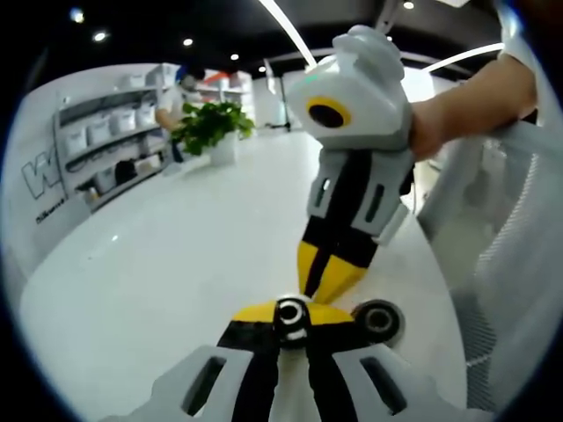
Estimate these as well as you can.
The camera's distance to the surface at (310, 221) comes out to 149 millimeters.
The camera's distance to the surface at (396, 326) comes out to 92 millimeters.
The camera's distance to the surface at (142, 237) comes out to 277 millimeters.
The camera's distance to the surface at (293, 326) comes out to 110 millimeters.
The camera's distance to the surface at (152, 130) comes out to 1892 millimeters.
The camera's distance to the surface at (222, 270) comes out to 192 millimeters.
From the lens, the surface at (279, 230) is about 249 millimeters away.
Measured point to point, the surface at (310, 221) and the surface at (142, 237) are 323 millimeters apart.
